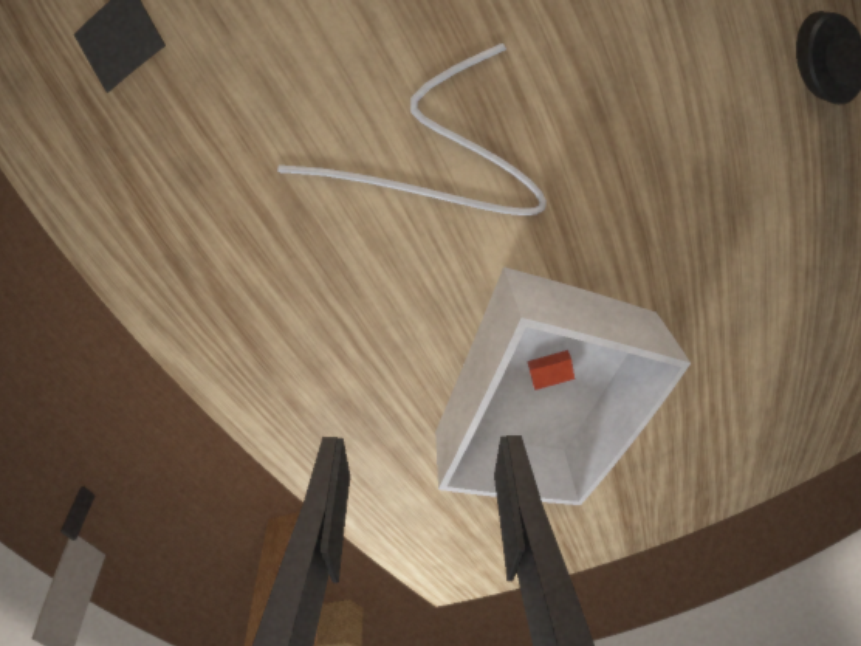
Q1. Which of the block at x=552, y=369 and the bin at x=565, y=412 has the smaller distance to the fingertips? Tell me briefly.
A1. the block

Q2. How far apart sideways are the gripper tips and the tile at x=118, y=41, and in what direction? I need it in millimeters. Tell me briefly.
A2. Should be 238 mm left.

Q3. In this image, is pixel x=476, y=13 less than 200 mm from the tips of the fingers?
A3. Nope

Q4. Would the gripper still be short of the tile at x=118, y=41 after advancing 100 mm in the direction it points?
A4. Yep

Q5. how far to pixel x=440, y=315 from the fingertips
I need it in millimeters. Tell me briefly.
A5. Close to 305 mm.

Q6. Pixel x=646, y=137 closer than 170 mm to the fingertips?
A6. Nope

